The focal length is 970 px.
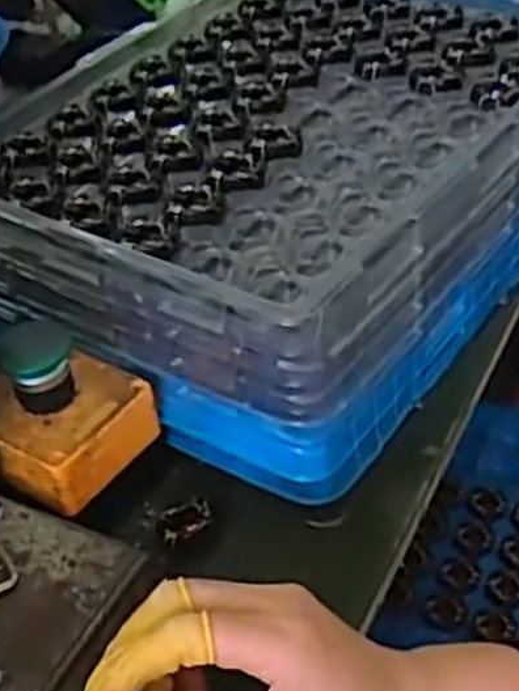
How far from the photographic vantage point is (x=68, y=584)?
404 mm

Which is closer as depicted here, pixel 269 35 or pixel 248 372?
pixel 248 372

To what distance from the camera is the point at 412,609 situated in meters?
0.725

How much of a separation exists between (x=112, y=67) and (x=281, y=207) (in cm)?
19.0

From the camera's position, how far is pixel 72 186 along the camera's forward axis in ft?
1.718

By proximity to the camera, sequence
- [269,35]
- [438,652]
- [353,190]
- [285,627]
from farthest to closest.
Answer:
[269,35] > [353,190] > [438,652] > [285,627]

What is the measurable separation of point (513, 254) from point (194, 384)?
22.3 centimetres

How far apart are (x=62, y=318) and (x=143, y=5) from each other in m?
0.436

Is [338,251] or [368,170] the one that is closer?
[338,251]

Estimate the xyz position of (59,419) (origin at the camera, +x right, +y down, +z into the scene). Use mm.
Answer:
(-96, 36, 463)

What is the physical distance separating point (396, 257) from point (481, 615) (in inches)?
14.62

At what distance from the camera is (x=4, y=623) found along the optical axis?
15.24 inches

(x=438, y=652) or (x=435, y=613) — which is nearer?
(x=438, y=652)

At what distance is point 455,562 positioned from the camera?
765 millimetres

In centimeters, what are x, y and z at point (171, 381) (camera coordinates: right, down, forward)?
(-4.4, 1.8, 48.1)

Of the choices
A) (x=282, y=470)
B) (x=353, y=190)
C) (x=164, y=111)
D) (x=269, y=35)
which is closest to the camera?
(x=282, y=470)

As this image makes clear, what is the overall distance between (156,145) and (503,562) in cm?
43.6

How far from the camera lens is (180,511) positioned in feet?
1.595

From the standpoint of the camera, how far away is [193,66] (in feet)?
2.063

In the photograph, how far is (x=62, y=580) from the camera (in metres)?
0.406

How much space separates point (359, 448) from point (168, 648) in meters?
0.168

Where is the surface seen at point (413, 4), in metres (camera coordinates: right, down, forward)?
(0.103, -0.227, 0.678)

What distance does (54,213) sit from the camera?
1.655 ft
